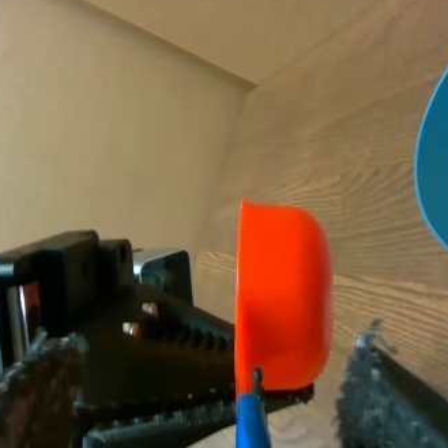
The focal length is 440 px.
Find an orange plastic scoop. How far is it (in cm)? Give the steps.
Pixel: (285, 268)
Opposite edges: (283, 207), (283, 388)
Size in pixels = 388 - 207 = 181 px
Real size ≈ 5.2 cm
Depth = focal length * real size / size in pixels = 440 * 5.2 / 181 = 12.6 cm
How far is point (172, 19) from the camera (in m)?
0.80
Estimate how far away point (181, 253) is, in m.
0.25
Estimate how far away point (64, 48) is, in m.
0.90
